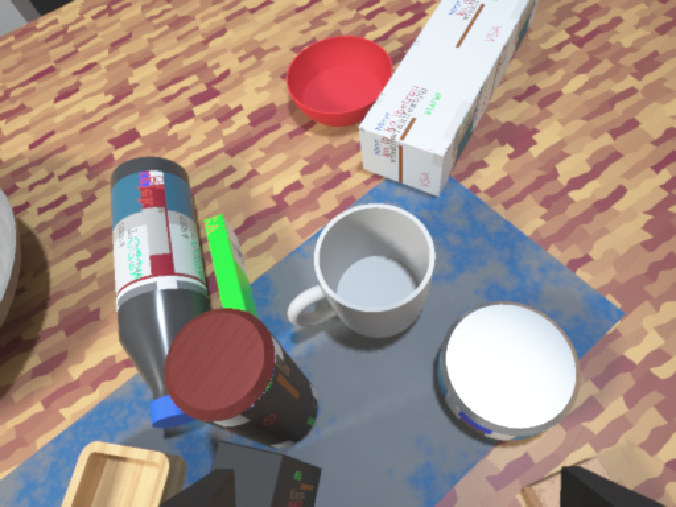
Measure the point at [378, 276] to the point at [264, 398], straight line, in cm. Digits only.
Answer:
17.3
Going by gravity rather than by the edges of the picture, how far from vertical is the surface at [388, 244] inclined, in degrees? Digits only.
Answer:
5
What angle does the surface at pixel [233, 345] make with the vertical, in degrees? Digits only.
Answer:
90
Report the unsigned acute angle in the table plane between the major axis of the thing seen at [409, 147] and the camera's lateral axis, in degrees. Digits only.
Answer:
61
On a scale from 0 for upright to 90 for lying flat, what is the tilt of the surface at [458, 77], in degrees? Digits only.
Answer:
90
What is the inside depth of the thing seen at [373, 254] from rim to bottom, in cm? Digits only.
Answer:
6.5
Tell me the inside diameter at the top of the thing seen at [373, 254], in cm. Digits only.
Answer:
7.2
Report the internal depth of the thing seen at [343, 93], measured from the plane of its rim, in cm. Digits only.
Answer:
2.6
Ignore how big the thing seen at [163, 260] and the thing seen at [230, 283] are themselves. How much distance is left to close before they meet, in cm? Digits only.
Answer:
1.0
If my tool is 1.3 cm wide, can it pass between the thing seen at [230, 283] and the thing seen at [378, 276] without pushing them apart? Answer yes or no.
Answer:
Yes.
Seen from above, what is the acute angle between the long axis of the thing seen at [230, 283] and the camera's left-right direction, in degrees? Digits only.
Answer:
72
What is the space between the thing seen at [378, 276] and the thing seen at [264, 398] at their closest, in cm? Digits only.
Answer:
2.4
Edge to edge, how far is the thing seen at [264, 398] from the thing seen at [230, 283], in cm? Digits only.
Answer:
2.2
